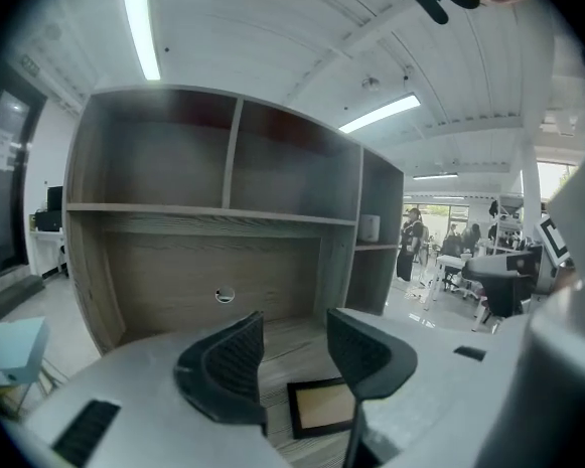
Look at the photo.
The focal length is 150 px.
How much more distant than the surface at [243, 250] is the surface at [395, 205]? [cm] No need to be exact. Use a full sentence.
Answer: Along the viewing axis, the surface at [395, 205] lies beyond the surface at [243, 250] by 11cm.
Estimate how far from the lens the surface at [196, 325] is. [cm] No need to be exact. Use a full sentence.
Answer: Seen from the camera, the surface at [196, 325] lies at a depth of 35cm.
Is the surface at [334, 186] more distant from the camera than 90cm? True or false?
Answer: false
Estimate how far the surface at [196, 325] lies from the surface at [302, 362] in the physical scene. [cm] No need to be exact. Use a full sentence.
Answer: The real-world distance between the surface at [302, 362] and the surface at [196, 325] is approximately 30cm.
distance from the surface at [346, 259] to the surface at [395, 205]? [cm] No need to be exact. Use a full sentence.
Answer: The segment joining the surface at [346, 259] and the surface at [395, 205] has a length of 31cm.
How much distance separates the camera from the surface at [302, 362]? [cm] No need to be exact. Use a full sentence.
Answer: By my estimate, the surface at [302, 362] is 30cm from the camera.
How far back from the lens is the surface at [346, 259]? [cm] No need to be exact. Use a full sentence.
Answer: The surface at [346, 259] is at a depth of 39cm.
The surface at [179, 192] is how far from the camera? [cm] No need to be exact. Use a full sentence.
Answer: Relative to the camera, the surface at [179, 192] sits at a depth of 30cm.
